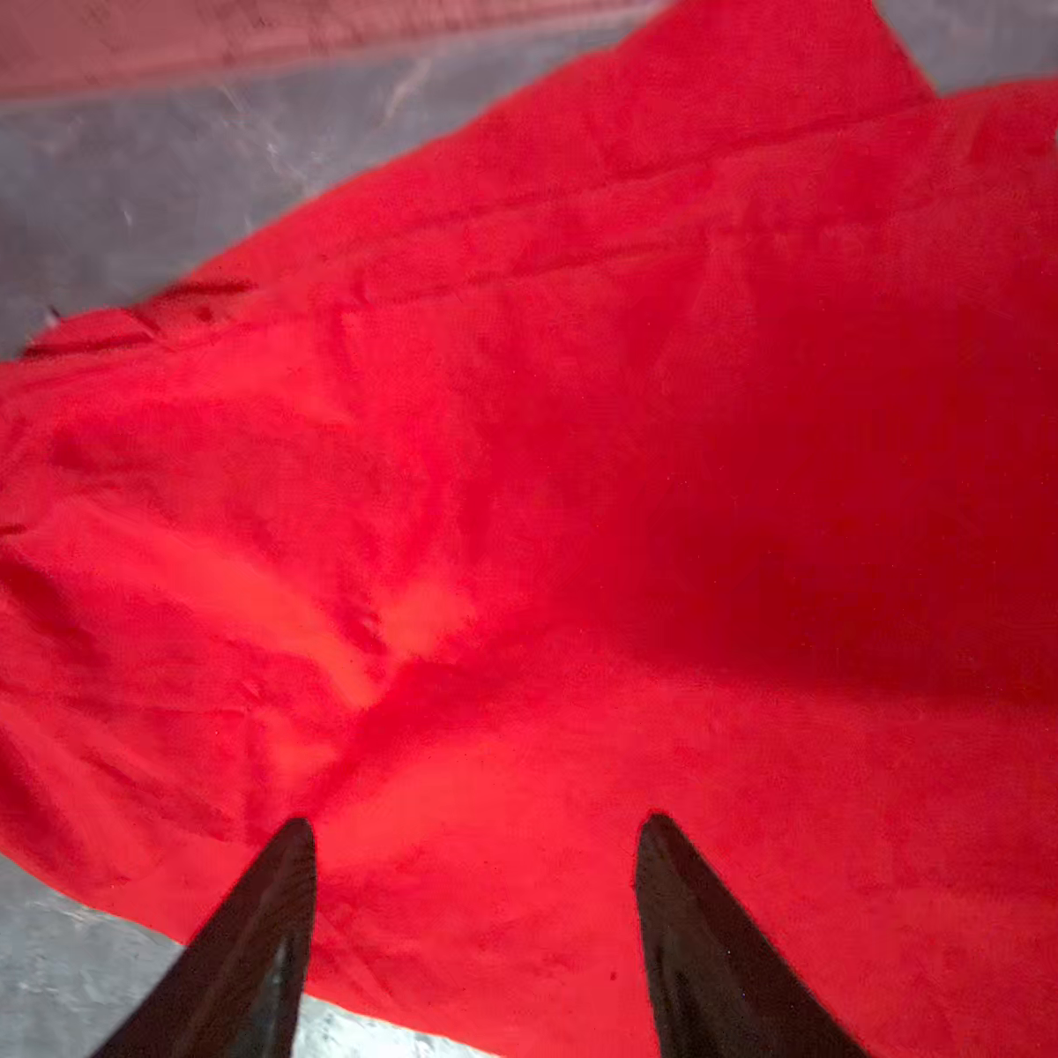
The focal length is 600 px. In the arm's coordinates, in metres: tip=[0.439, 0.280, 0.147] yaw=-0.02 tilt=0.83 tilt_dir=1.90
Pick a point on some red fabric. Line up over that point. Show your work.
Red fabric: at (674, 465)
Spot straight below the gripper: (587, 781)
Offset right in the image ≈ 0.039 m
Offset up in the image ≈ 0.105 m
Image right, in the arm's axes = (cos(yaw), sin(yaw)) = (cos(-0.02), sin(-0.02)) = (1.000, -0.020)
Image up, in the arm's axes = (-sin(yaw), cos(yaw)) = (0.020, 1.000)
Move = offset right · image right + offset up · image up = 0.039 · (1.000, -0.020) + 0.105 · (0.020, 1.000) = (0.041, 0.104) m
Target = tip + move = (0.439, 0.280) + (0.041, 0.104) = (0.480, 0.384) m
Distance to move = √(0.041² + 0.104²) = 0.112 m
Lined up before the move (within 0.02 m)? 0.112 ≥ 0.02, so no
